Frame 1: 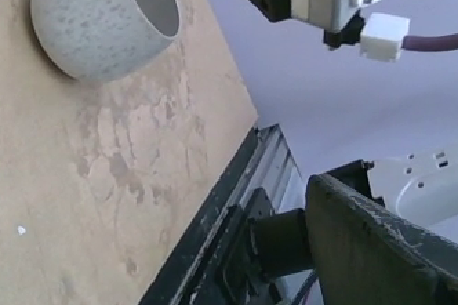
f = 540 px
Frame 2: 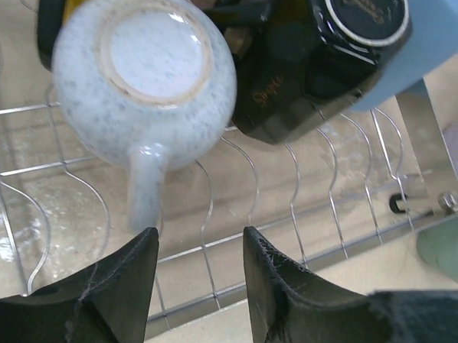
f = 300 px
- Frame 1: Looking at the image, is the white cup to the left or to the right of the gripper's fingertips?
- left
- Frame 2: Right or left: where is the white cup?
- left
